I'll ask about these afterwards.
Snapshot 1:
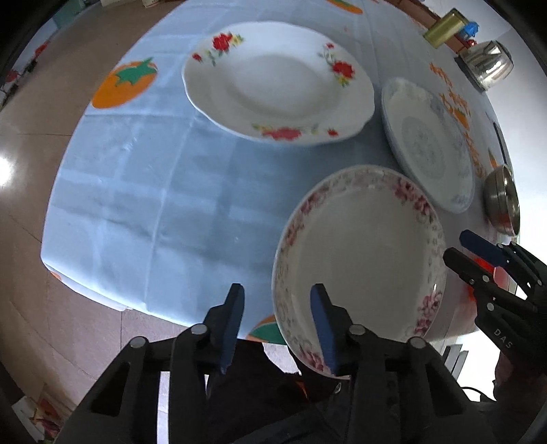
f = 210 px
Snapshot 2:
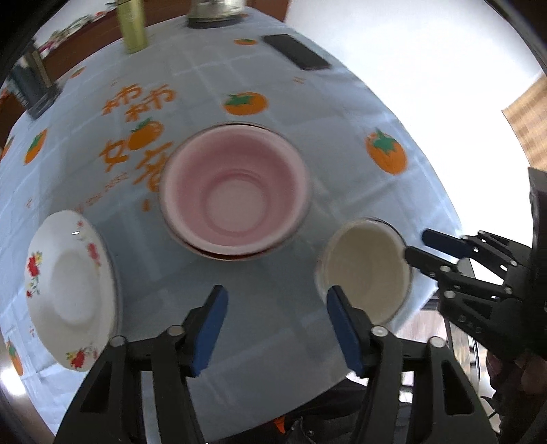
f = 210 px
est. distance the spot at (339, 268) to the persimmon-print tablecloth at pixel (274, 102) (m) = 0.247
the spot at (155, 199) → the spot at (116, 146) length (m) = 0.122
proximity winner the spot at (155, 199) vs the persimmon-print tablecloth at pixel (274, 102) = spot at (155, 199)
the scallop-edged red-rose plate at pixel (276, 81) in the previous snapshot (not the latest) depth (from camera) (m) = 0.166
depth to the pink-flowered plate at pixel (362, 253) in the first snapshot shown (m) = 0.173
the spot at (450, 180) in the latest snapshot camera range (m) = 0.307
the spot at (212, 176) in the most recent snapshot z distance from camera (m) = 0.196
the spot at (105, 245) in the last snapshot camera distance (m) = 0.157
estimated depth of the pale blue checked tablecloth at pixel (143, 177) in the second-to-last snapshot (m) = 0.144
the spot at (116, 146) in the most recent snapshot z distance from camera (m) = 0.212
